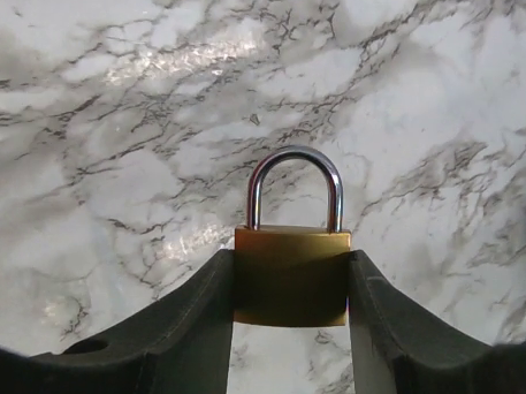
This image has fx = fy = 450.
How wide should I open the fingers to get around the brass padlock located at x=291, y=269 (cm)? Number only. 3.6
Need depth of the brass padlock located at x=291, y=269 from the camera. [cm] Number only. 13.9
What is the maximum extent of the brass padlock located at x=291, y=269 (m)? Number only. 0.058
